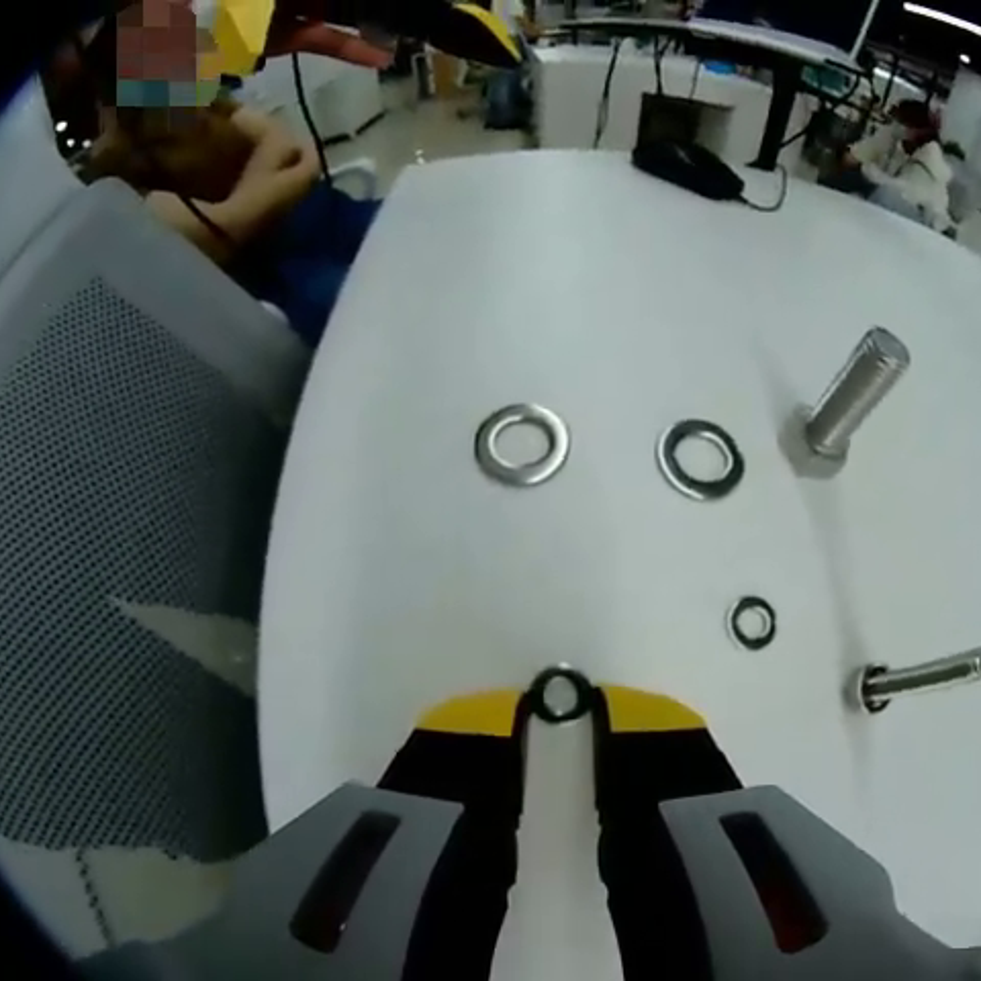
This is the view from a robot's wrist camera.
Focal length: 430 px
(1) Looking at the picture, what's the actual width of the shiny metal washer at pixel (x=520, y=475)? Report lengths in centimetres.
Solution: around 3.6cm
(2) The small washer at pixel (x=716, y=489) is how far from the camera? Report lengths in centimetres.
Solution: around 15.4cm
